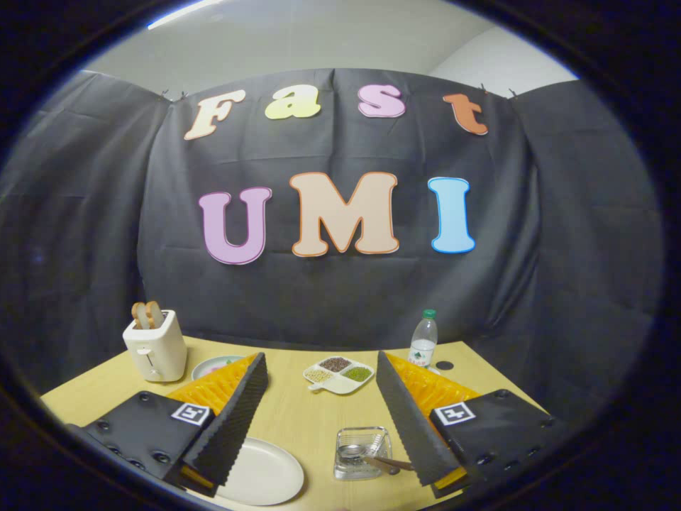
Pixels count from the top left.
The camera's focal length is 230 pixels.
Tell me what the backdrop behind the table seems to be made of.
It seems to be made of black fabric.

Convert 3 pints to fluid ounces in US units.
Three US pints is 48 US fluid ounces.

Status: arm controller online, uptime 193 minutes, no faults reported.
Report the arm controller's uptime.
The arm controller's uptime is 193 minutes.

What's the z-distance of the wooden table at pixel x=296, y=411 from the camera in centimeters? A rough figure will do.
40

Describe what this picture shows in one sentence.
A two-jawed gripper is held over a light wooden table with a toaster, dishes, a glass container and a bottle, in front of a black curtain with colourful letters reading "Fast UMI".

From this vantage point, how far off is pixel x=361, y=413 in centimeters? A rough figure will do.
40

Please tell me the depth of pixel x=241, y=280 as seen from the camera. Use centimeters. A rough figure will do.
80

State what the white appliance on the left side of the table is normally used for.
Toasting bread

